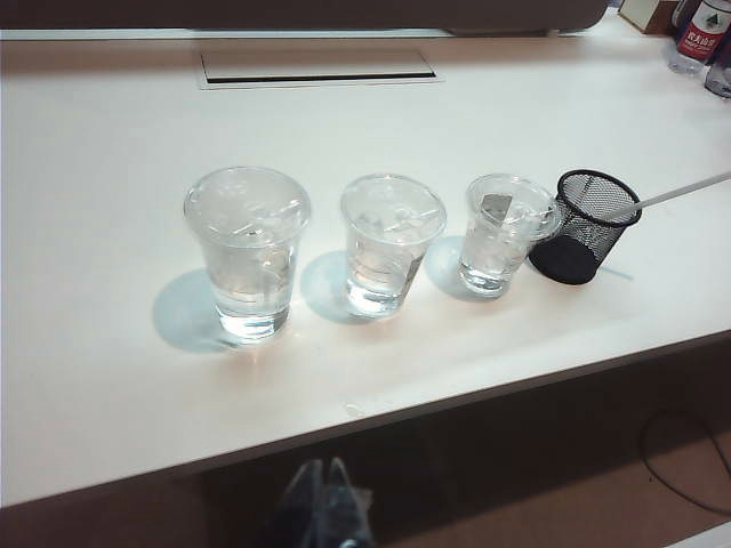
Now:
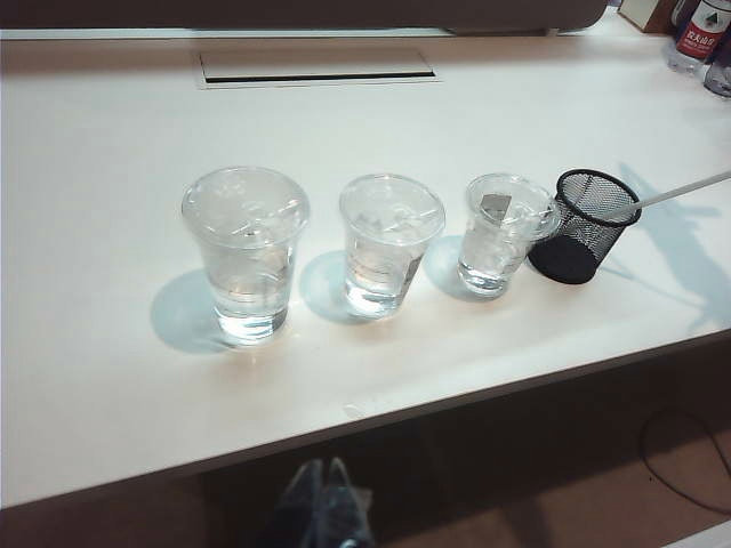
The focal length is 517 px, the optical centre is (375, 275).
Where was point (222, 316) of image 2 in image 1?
[223, 316]
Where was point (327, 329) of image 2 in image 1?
[328, 329]
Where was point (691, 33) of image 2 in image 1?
[692, 34]
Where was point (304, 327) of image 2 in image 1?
[305, 326]
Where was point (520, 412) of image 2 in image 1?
[520, 413]
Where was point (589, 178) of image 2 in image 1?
[590, 179]
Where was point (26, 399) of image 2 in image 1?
[28, 397]
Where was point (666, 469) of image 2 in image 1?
[666, 470]
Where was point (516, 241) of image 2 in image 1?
[517, 241]
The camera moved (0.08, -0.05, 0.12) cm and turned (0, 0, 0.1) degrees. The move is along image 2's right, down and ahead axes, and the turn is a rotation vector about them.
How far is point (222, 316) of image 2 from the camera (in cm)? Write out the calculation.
Match in image 1: (223, 316)
Lens distortion: small
Corrected for the turn = (223, 316) rotated by (0, 0, -0.1) degrees = (223, 316)
Shift in x = 223 - 222 = 1 px, too small to triangulate
Depth ~ 46.9 cm
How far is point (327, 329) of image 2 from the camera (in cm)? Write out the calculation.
Match in image 1: (328, 329)
Lens distortion: small
Corrected for the turn = (328, 329) rotated by (0, 0, -0.1) degrees = (328, 329)
Shift in x = 328 - 327 = 1 px, too small to triangulate
Depth ~ 51.4 cm
